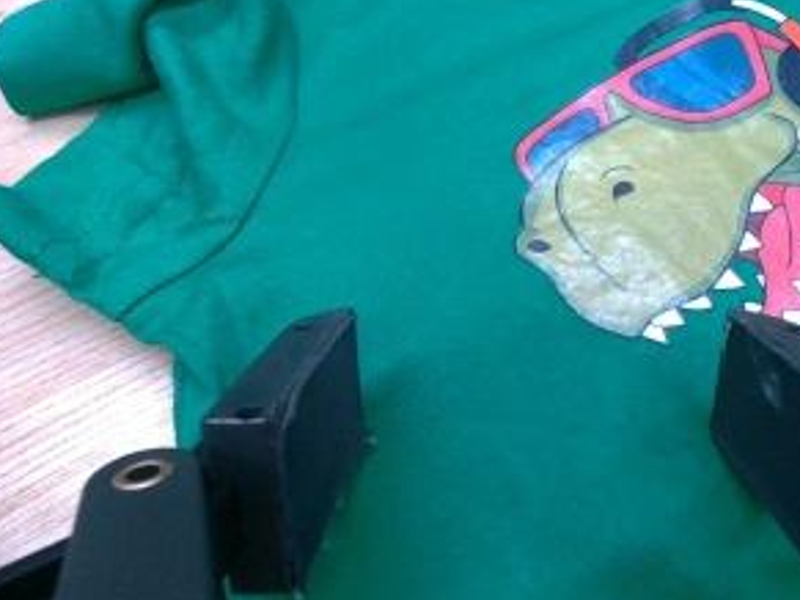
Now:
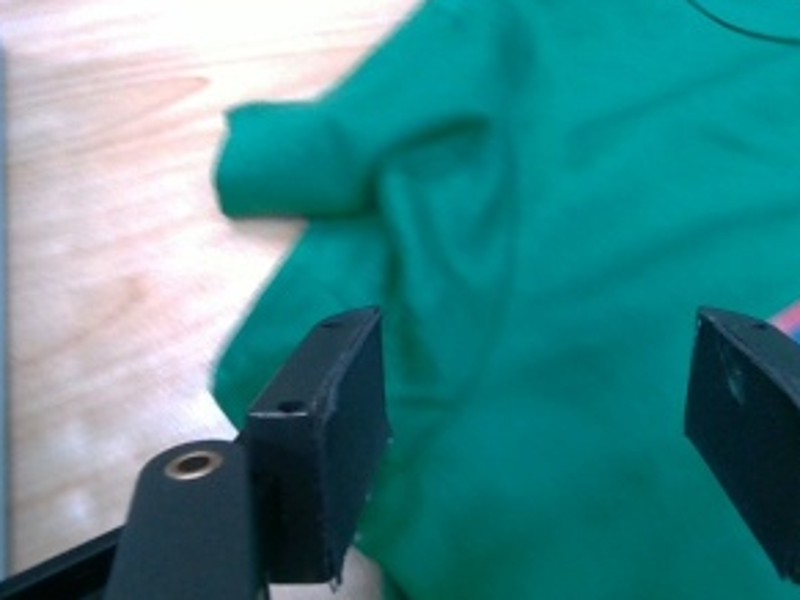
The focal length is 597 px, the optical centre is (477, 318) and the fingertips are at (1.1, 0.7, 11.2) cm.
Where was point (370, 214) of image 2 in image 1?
[154, 83]
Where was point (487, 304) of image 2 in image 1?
[270, 139]
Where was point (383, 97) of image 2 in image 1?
out of view
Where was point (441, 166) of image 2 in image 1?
[205, 20]
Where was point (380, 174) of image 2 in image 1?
[146, 35]
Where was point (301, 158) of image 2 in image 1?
[68, 31]
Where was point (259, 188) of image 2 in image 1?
[38, 72]
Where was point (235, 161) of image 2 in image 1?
[6, 44]
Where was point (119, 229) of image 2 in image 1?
out of view
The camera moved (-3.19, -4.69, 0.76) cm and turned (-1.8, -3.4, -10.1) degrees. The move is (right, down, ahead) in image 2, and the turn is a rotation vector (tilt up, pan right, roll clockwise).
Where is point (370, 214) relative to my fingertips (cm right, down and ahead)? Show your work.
Same point in image 1: (154, 83)
Lens distortion: small
Without the rotation = (154, 83) rotated by (1.8, 3.4, 10.1) degrees = (241, 18)
Disparity in y = 18 − 214 = -196 px
Pixels from centre = 18 − 318 = -300 px
Depth = (focal length × move down − pixels from centre × move ahead) / disparity = (597 × (-4.69) − (-300) × 0.76) / (-196) = (-2799.93 − (-228)) / (-196) = -2571.93 / (-196) = 13.1 cm
Right of the camera = (x − centre x) × depth / focal length = (370 − 477) × 13.1 / 597 = -2.3 cm
Down from the camera = (y − centre y) × depth / focal length = (214 − 318) × 13.1 / 597 = -2.3 cm
From the fingertips = (right, down, depth) − fingertips = (-2.3, -2.3, 13.1) − (1.1, 0.7, 11.2) = (-3.4, -3.0, 1.9) cm
Between the fingers? no
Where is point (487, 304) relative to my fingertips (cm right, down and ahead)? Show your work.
Same point in image 1: (270, 139)
Lens distortion: small
Without the rotation = (270, 139) rotated by (1.8, 3.4, 10.1) degrees = (342, 91)
Disparity in y = 91 − 304 = -213 px
Pixels from centre = 91 − 318 = -227 px
Depth = (focal length × move down − pixels from centre × move ahead) / disparity = (597 × (-4.69) − (-227) × 0.76) / (-213) = (-2799.93 − (-172.52)) / (-213) = -2627.41 / (-213) = 12.3 cm
Right of the camera = (x − centre x) × depth / focal length = (487 − 477) × 12.3 / 597 = 0.2 cm
Down from the camera = (y − centre y) × depth / focal length = (304 − 318) × 12.3 / 597 = -0.3 cm
From the fingertips = (right, down, depth) − fingertips = (0.2, -0.3, 12.3) − (1.1, 0.7, 11.2) = (-0.9, -1.0, 1.1) cm
Between the fingers? maybe
